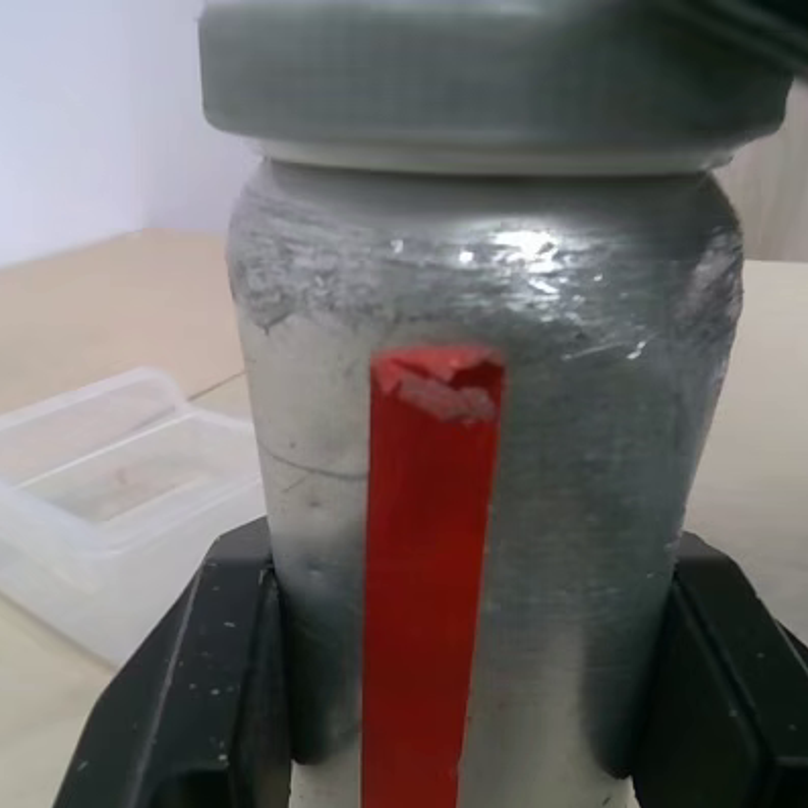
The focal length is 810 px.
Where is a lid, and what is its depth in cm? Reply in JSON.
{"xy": [422, 86], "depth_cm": 5.4}
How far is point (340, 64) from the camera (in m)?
0.055
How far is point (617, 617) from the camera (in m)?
0.070
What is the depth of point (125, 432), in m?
0.306
